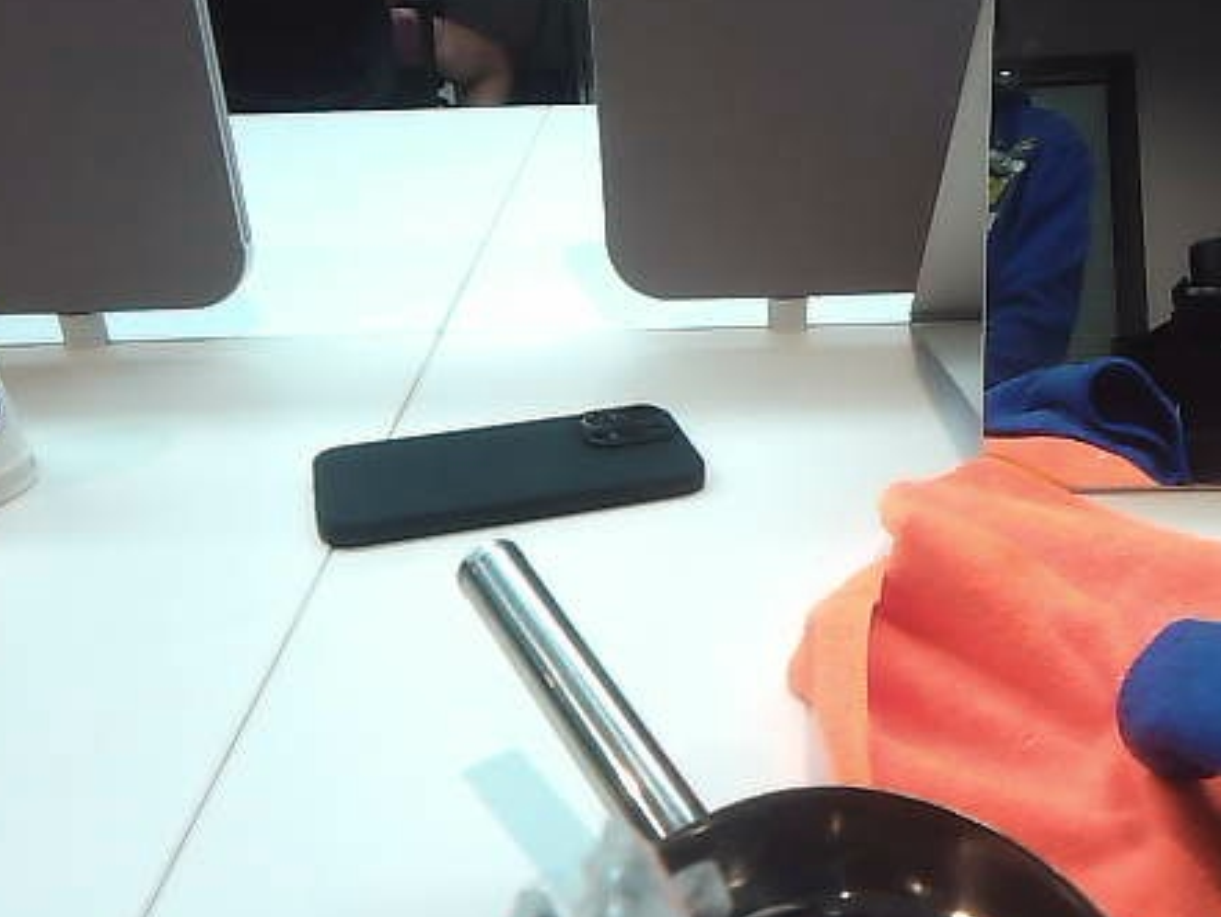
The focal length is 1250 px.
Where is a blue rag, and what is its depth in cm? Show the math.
Location: (1106, 404)
Endpoints: (1004, 382), (1182, 431)
Size in pixels = √((1182 - 1004)² + (431 - 382)²) = 185 px
Actual size ≈ 7.7 cm
Distance from the camera = focal length · actual size / size in pixels = 1250 · 7.7 / 185 = 52.0 cm
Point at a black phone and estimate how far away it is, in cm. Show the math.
Location: (609, 454)
Endpoints: (316, 500), (691, 447)
Size in pixels = √((691 - 316)² + (500 - 447)²) = 379 px
Actual size ≈ 16.0 cm
Distance from the camera = focal length · actual size / size in pixels = 1250 · 16.0 / 379 = 52.8 cm
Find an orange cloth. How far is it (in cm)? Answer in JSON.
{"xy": [959, 672], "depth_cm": 37.8}
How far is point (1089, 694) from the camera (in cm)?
35.9
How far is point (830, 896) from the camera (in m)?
0.261
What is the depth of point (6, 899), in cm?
33.2
